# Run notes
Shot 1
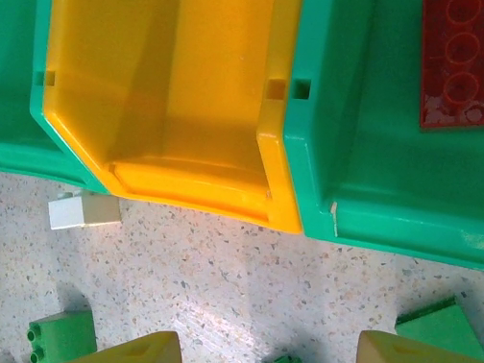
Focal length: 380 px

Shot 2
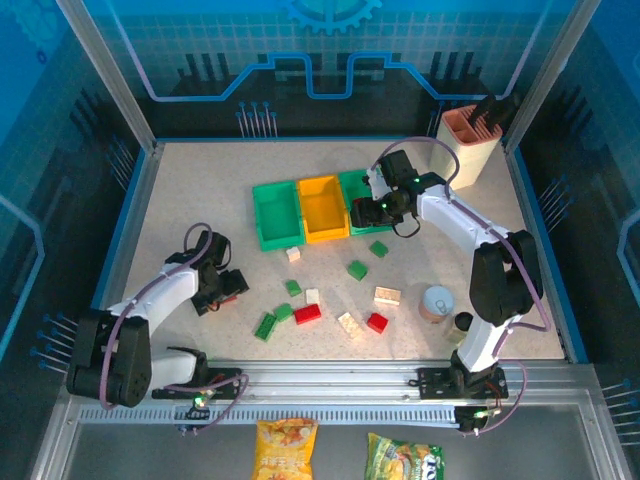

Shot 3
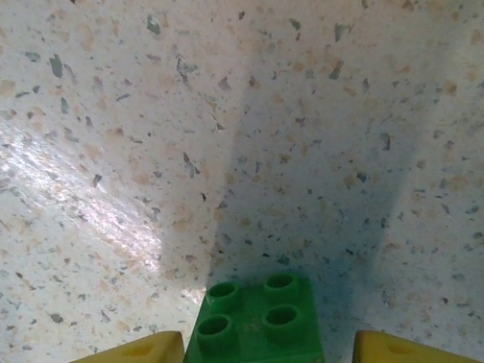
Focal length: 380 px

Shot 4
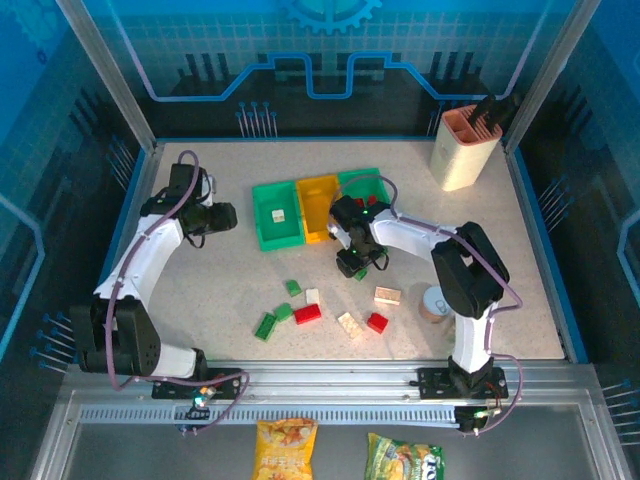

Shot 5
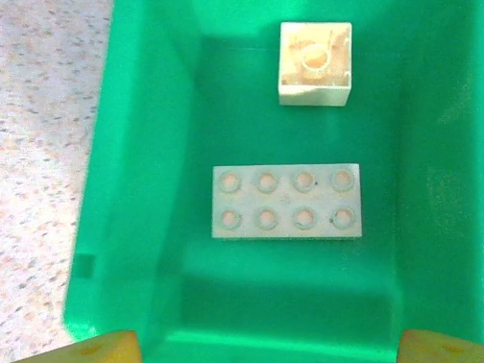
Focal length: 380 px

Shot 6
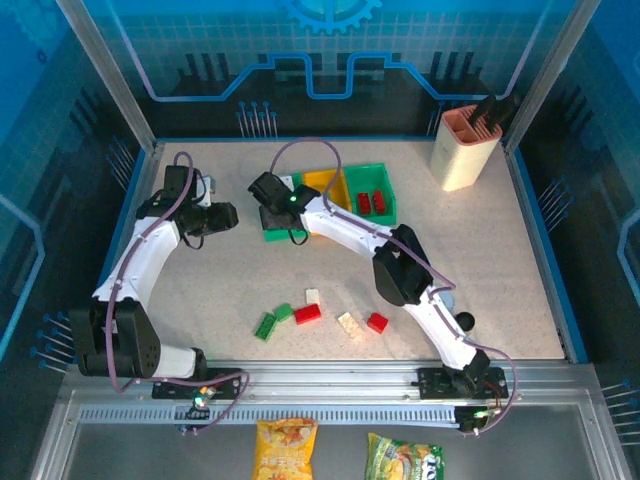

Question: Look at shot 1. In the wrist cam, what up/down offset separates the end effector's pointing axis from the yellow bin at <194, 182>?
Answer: Up by 0.2 cm

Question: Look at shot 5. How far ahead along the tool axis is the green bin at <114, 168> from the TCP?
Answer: 3.6 cm

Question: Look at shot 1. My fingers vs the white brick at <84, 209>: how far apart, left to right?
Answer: Left by 11.5 cm

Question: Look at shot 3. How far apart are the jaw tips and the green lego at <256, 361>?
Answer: 1.3 cm

